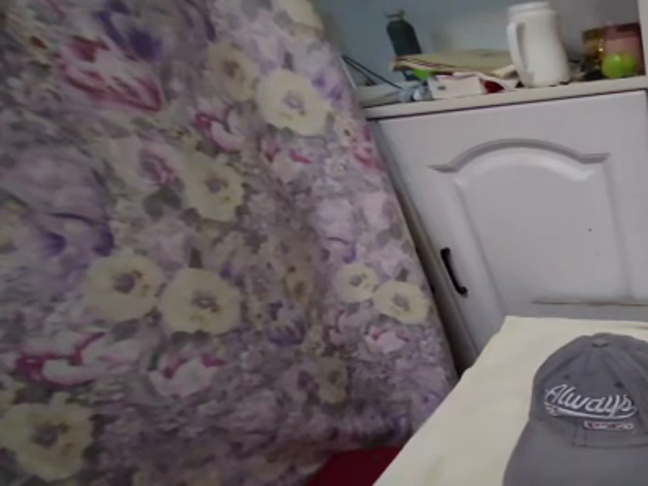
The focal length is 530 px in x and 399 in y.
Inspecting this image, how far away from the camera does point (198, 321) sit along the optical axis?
72.6 centimetres

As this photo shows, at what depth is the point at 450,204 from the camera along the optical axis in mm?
919

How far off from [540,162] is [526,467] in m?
0.549

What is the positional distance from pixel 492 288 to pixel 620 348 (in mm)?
482

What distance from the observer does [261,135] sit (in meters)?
0.837

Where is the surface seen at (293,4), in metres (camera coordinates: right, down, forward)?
(-0.021, -0.378, 0.781)

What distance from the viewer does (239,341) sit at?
770mm

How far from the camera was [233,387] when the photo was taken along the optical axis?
0.761 m

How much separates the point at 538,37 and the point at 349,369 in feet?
2.406

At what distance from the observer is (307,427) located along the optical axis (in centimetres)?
84.3

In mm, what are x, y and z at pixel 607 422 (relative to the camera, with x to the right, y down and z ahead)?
(238, 218, 425)

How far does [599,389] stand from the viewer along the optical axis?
0.446 meters

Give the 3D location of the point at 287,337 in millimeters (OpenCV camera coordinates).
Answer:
(-47, 173, 828)

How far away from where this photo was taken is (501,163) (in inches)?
31.80

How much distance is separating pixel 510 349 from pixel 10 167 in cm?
53.9

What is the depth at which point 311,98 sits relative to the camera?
81.7 cm

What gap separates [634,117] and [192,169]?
522 millimetres
